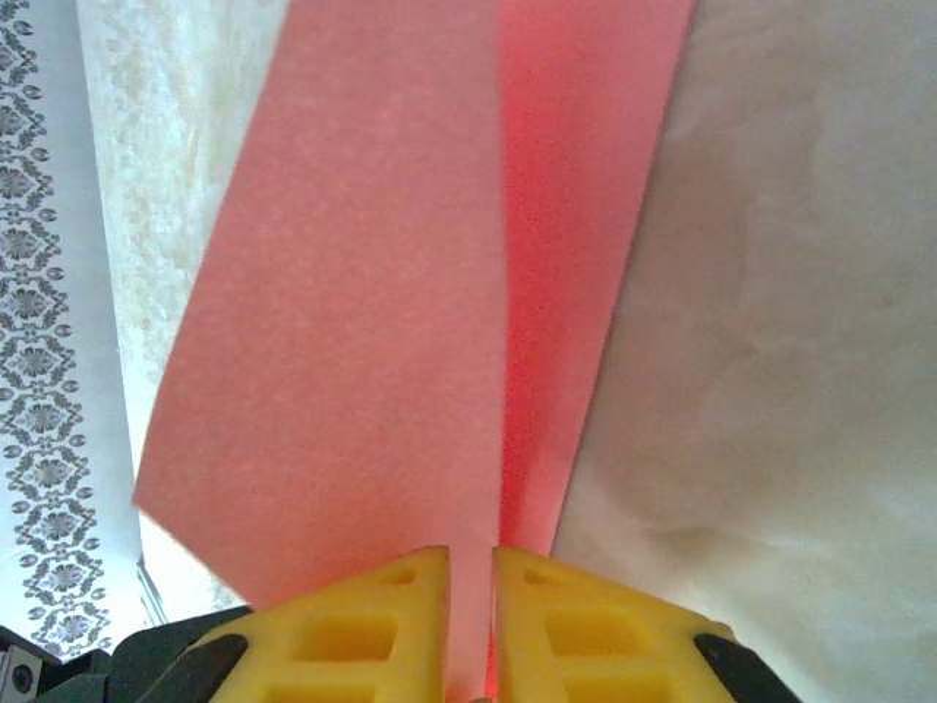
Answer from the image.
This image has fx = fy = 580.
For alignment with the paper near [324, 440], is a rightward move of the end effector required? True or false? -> False
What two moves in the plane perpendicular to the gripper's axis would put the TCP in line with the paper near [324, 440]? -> 23 mm left and 22 mm up
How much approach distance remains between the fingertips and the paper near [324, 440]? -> 7 mm
